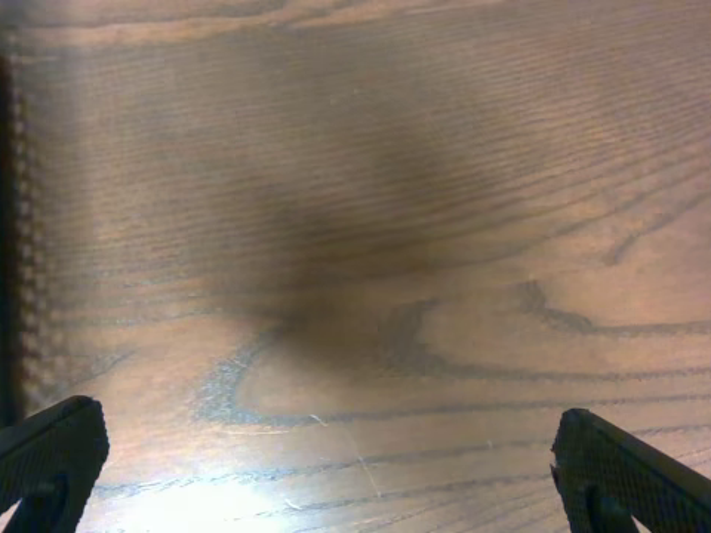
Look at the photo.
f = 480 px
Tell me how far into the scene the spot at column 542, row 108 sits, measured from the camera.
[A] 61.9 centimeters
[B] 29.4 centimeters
[B]
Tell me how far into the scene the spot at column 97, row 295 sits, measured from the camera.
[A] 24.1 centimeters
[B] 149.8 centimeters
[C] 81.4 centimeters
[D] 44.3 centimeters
[A]
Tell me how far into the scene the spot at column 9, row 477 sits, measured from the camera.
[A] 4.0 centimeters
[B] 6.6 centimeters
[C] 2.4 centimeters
[B]
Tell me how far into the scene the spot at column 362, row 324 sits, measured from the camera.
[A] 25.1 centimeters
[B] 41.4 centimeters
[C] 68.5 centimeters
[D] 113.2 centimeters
[A]
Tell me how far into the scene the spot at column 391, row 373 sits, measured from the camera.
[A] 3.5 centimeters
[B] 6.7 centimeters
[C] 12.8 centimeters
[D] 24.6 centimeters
[D]
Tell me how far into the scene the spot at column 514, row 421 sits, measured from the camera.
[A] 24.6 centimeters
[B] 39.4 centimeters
[A]
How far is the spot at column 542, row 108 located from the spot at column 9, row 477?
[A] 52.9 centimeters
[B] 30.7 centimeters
[B]
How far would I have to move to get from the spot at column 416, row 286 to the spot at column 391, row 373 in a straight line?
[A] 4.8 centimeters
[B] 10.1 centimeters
[A]
